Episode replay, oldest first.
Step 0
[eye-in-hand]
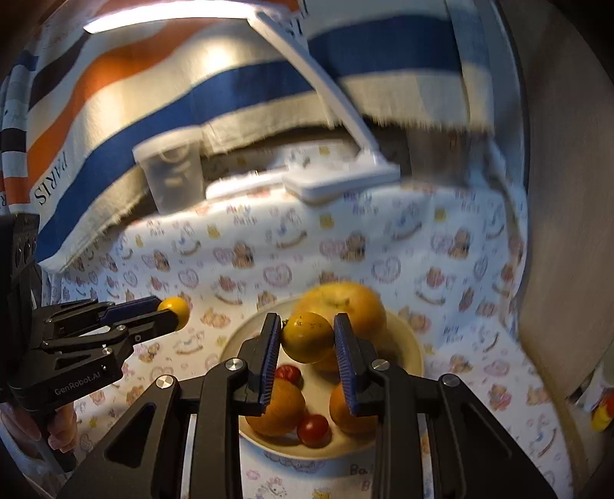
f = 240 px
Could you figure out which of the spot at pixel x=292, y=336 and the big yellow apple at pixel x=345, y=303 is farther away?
the big yellow apple at pixel x=345, y=303
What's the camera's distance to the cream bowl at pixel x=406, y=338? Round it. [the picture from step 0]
21 centimetres
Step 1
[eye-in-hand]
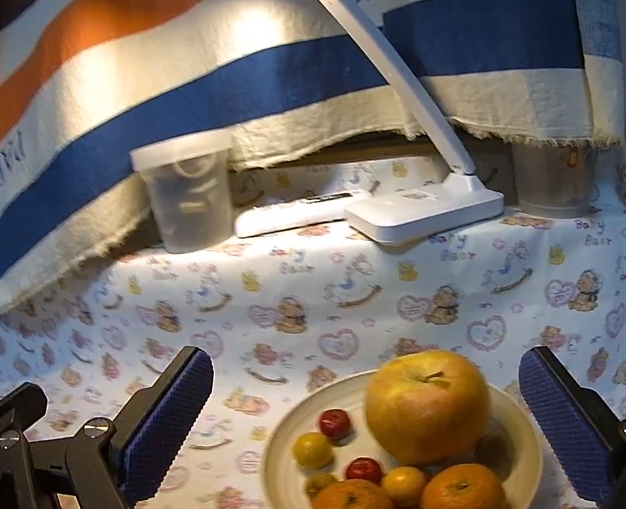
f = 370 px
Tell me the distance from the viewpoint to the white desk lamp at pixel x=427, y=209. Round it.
28 centimetres
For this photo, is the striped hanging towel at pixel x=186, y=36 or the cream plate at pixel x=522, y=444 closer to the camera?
the cream plate
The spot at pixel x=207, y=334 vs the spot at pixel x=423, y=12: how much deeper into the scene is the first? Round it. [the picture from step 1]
12 centimetres
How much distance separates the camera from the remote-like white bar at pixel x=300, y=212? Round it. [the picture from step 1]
35 centimetres
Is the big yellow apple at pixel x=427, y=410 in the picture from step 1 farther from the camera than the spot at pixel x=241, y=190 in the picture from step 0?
no
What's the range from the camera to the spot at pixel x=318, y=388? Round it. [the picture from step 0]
19 centimetres
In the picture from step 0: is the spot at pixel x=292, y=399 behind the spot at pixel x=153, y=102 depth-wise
no
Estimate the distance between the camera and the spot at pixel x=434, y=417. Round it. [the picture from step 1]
19 centimetres
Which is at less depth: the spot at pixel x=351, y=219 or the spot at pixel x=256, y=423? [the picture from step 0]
the spot at pixel x=256, y=423
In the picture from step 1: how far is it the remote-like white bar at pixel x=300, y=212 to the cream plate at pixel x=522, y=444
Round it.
28 centimetres
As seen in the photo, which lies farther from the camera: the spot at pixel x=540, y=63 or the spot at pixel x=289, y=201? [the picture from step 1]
the spot at pixel x=289, y=201
